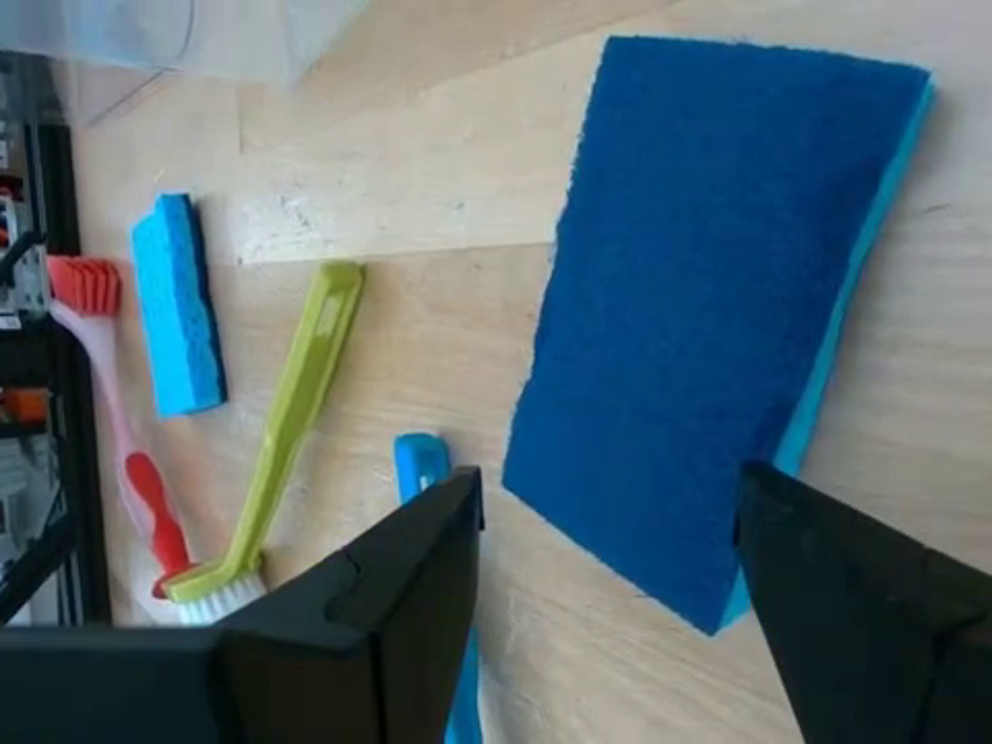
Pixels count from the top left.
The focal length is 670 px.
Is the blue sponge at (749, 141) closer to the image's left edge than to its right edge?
No
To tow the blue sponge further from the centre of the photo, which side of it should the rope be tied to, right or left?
Right
